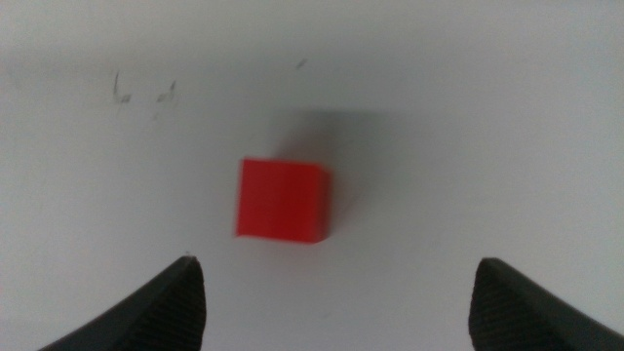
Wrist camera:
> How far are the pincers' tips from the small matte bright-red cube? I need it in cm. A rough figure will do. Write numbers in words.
fourteen centimetres
